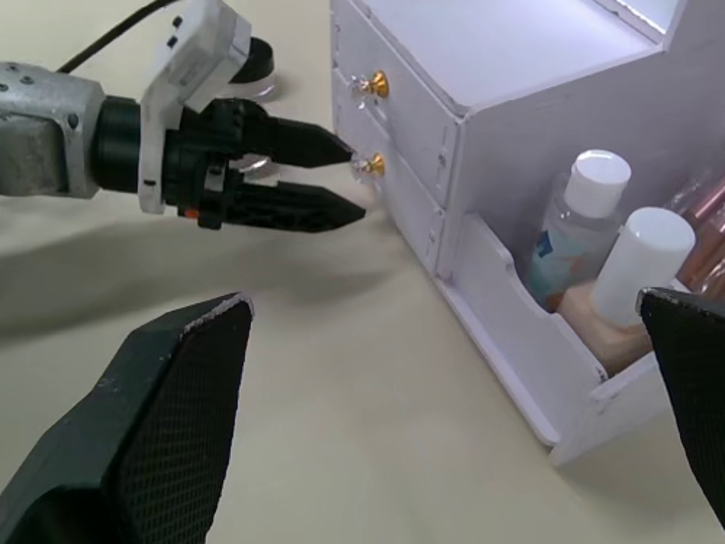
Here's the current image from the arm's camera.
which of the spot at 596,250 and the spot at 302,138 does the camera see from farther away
spot at 302,138

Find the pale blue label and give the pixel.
553,254

